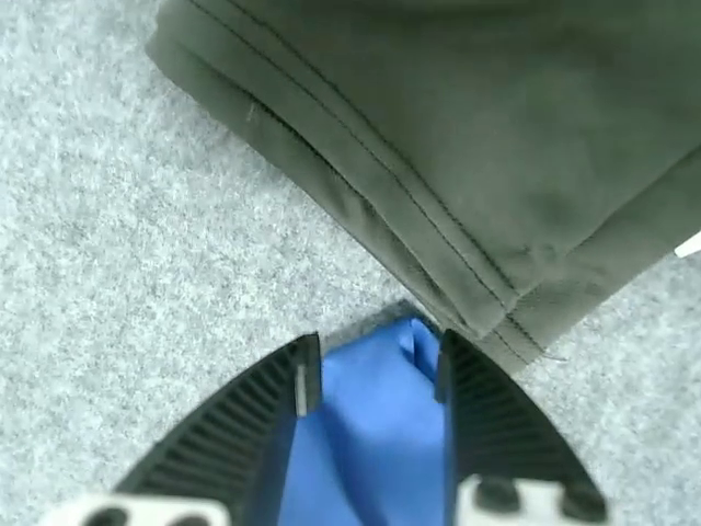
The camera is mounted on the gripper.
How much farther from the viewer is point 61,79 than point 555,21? 2.5cm, approximately.
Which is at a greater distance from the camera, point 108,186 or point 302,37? That would be point 108,186.
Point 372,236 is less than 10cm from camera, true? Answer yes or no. No
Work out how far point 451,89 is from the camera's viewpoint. That's 15.8cm.
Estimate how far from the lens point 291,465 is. Roughly 18.1cm.
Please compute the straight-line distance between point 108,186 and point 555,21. ~16.1cm
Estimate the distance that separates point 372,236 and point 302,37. 6.8cm
